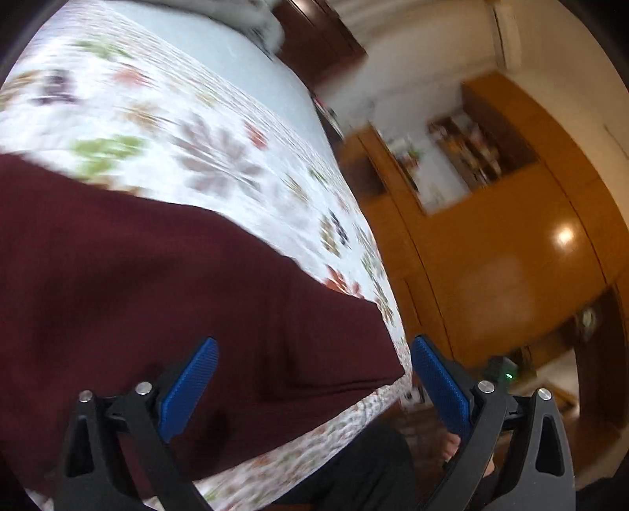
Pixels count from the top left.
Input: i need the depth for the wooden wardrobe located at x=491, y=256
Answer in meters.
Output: roughly 1.27 meters
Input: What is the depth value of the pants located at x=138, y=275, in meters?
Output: roughly 0.13 meters
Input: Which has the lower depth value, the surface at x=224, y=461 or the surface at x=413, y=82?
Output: the surface at x=224, y=461
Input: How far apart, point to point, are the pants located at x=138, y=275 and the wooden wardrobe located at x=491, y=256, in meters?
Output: roughly 1.71 meters
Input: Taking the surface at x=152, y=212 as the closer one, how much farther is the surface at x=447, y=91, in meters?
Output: roughly 1.54 meters
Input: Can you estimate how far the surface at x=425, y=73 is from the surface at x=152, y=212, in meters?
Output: roughly 2.49 meters
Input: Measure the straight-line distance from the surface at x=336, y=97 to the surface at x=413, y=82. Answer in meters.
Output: roughly 0.77 meters
